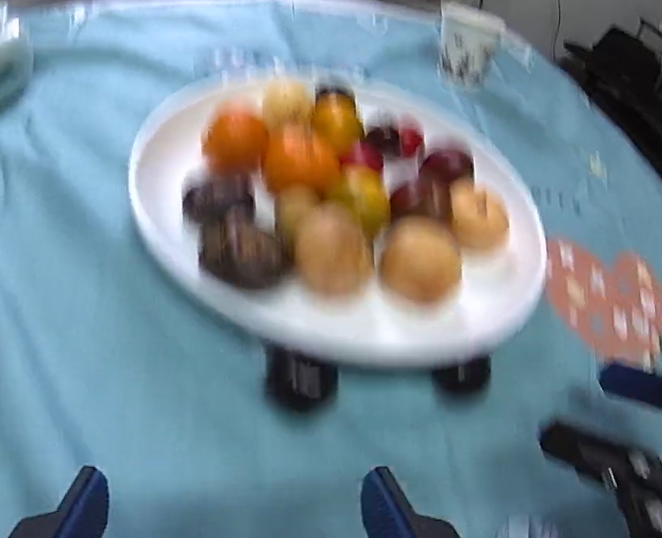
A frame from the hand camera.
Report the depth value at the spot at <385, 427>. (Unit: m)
0.214
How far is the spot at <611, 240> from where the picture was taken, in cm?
36.6
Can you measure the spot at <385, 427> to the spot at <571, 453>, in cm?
8.9
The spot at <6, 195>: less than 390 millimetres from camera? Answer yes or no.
yes
